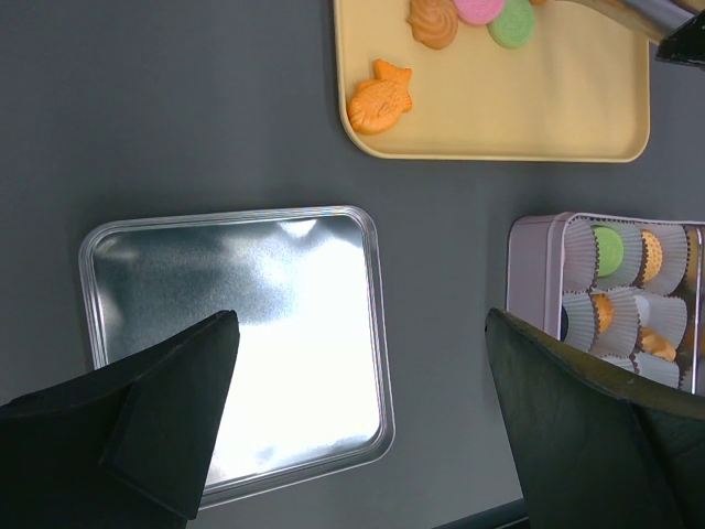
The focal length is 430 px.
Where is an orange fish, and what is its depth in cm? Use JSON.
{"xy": [378, 104], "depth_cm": 29.4}
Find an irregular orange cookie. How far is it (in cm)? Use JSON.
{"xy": [432, 19], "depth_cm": 31.2}
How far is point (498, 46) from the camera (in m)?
0.35
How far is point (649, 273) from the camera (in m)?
0.40
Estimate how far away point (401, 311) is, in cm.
32.9
